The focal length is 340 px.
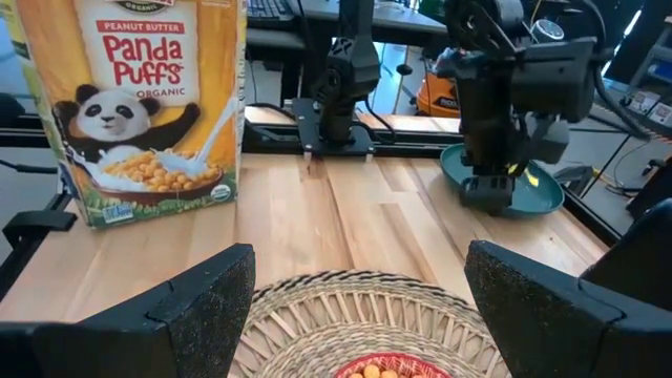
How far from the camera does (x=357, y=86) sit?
49.8 cm

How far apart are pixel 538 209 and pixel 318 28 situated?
67.9 cm

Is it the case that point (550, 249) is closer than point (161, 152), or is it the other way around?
point (161, 152)

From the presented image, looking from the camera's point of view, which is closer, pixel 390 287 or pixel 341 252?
pixel 390 287

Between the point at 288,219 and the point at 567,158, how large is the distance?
9.084ft

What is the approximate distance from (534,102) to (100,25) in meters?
0.402

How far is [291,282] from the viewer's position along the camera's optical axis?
34.7cm

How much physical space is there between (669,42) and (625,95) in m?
0.494

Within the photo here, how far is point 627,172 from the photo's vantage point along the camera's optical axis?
2.424m

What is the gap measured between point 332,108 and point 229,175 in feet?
0.665

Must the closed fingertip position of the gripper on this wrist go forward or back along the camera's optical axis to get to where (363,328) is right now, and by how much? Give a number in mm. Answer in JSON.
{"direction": "forward", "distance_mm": 214}

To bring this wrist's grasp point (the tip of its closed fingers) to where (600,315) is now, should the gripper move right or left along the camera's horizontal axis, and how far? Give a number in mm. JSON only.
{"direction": "right", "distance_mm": 37}

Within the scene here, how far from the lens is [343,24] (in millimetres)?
483

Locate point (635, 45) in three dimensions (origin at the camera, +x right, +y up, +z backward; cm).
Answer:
(310.5, 150.1, -345.5)

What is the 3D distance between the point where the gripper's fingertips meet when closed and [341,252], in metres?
0.301

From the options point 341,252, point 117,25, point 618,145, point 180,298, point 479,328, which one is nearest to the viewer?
point 180,298

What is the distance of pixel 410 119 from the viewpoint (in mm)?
750

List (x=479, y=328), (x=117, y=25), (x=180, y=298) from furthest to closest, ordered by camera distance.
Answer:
(x=479, y=328) > (x=117, y=25) > (x=180, y=298)

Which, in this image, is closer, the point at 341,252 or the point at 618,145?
the point at 341,252

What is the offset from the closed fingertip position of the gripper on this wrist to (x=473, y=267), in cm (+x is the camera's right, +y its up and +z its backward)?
(3.2, -0.4, 0.7)

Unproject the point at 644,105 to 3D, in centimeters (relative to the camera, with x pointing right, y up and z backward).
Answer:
(291.0, 80.8, -314.8)

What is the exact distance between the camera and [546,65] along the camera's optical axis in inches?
12.76

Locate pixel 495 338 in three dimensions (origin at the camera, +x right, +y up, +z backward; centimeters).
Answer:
(4.4, -4.0, -9.1)

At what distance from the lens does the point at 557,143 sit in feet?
1.264

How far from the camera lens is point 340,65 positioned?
488 millimetres

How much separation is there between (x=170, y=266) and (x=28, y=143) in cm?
33.7

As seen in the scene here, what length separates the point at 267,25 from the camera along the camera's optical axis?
0.936 meters
